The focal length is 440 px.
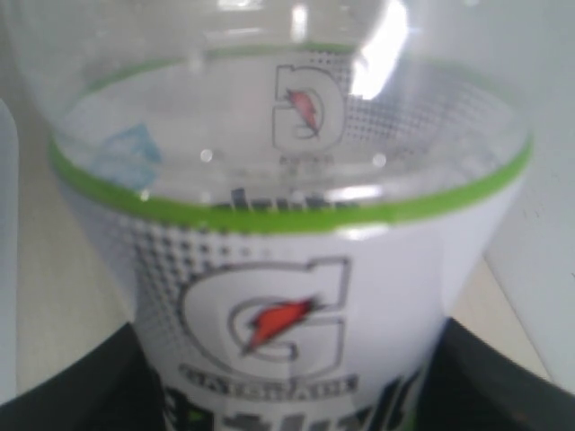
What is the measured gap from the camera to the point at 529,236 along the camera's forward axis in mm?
267

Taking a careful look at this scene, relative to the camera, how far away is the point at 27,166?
18.7 centimetres

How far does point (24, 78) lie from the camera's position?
20.3 cm

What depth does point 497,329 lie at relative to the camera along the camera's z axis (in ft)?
0.91

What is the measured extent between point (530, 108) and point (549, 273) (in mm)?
97

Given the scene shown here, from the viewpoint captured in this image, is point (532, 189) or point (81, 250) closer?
point (81, 250)

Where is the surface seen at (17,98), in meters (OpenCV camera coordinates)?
(-0.119, -0.044, 0.199)

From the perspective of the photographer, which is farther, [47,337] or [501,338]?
[501,338]

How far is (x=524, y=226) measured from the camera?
268 millimetres

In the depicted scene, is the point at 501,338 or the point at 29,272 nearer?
the point at 29,272

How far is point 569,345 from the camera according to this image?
10.21 inches

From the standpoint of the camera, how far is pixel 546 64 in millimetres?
240

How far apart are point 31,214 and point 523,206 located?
258 mm

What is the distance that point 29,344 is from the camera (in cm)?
15.8

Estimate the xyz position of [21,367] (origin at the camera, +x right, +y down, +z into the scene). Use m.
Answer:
(-0.091, 0.058, 0.154)

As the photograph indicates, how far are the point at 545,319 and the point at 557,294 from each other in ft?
0.06
